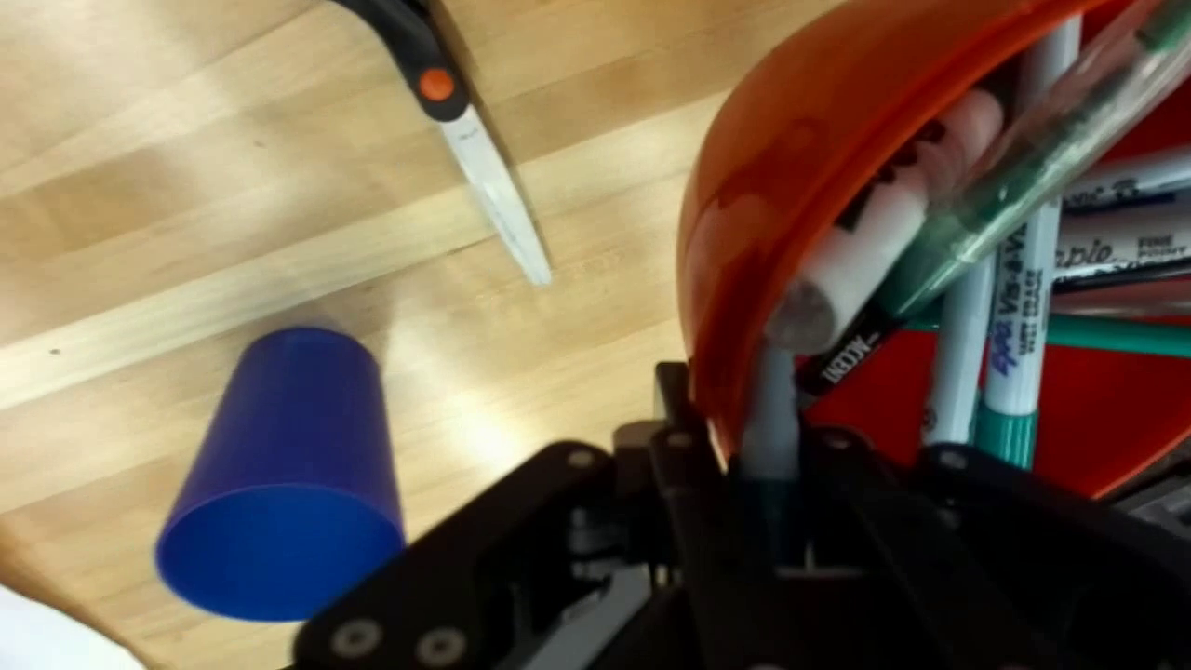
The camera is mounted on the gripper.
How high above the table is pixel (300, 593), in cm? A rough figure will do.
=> It's 9 centimeters up.
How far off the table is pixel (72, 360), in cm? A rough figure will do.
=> Its height is 0 centimeters.
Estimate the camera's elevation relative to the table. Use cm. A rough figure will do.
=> The camera is at 25 centimeters.
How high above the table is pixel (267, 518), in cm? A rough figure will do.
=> It's 6 centimeters up.
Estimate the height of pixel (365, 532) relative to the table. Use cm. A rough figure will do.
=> It's 7 centimeters up.
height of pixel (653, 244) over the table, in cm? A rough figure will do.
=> It's 0 centimeters up.
